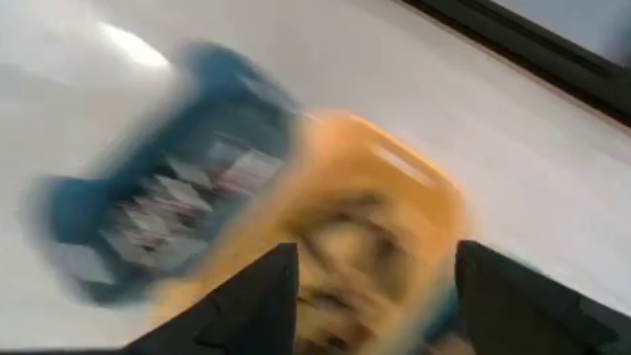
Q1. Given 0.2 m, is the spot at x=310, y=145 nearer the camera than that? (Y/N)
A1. N

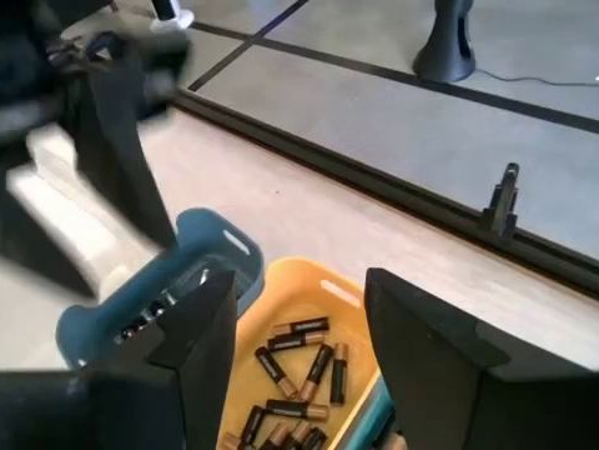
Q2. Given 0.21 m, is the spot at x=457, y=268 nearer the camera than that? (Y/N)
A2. N

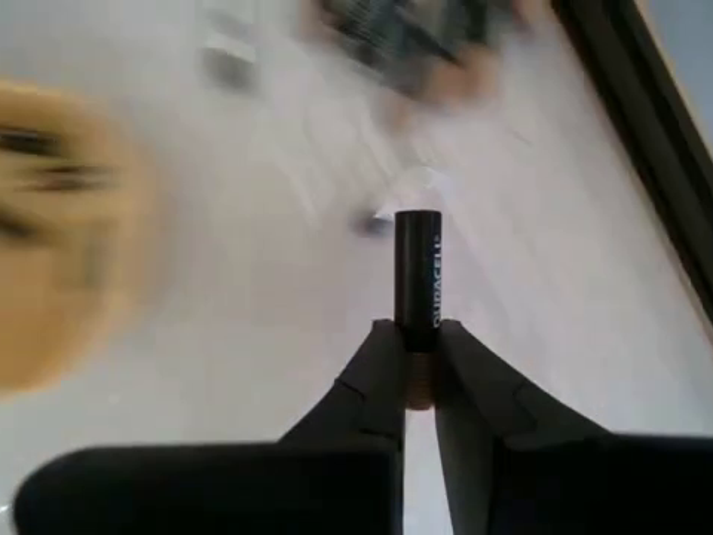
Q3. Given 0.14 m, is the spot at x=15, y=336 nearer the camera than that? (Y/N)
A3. N

